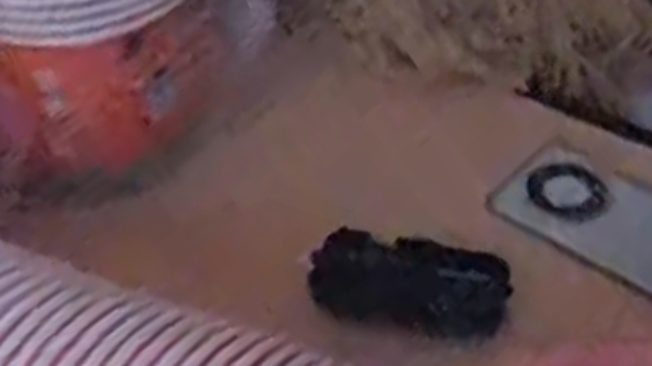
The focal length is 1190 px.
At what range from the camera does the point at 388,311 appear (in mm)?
649

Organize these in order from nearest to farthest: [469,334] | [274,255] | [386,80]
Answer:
[469,334], [274,255], [386,80]

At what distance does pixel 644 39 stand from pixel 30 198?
1.424 feet

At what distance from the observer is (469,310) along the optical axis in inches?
25.12

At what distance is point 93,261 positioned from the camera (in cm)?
66.7

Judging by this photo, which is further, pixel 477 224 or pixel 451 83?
pixel 451 83

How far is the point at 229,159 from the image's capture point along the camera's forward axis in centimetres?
70.5

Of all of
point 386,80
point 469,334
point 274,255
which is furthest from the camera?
point 386,80

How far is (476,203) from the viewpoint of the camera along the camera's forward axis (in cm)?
72.6

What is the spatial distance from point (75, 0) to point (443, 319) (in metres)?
0.26

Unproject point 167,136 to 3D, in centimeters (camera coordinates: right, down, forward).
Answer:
(-9.0, -2.7, 69.5)

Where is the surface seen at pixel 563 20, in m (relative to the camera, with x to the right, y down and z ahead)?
(0.166, -0.114, 0.824)

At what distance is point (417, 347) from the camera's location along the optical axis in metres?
0.64

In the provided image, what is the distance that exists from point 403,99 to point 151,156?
0.573 feet

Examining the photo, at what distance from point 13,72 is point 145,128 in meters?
0.08

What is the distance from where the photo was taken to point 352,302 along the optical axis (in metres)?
0.66

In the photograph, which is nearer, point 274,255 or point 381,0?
point 274,255

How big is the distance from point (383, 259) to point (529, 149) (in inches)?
6.00

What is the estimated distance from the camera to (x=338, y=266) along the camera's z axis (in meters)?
0.66

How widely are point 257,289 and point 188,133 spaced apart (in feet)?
0.32

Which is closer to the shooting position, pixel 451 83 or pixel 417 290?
pixel 417 290

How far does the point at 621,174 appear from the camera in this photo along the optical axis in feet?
2.40

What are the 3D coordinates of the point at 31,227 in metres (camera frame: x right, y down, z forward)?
(-0.157, 0.024, 0.655)
